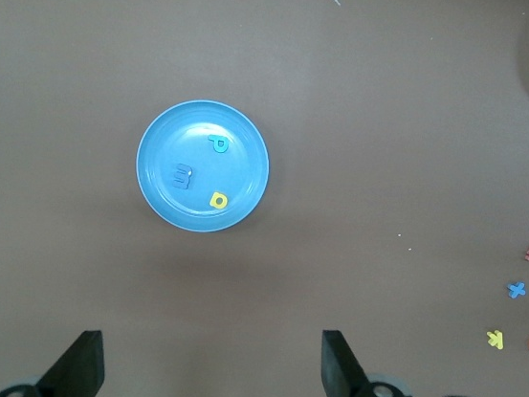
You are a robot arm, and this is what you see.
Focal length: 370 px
Is the blue plate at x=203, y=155 right of the gripper or left of it? Tell me briefly. -> The blue plate? left.
How far does the TCP still need to travel forward to reach the level of the blue plate, in inches? Tell me briefly. -> That'd be 16.3 in.
you need to point at the blue plate - up or down in your camera picture? Tell me briefly. -> Up in the wrist-cam view.
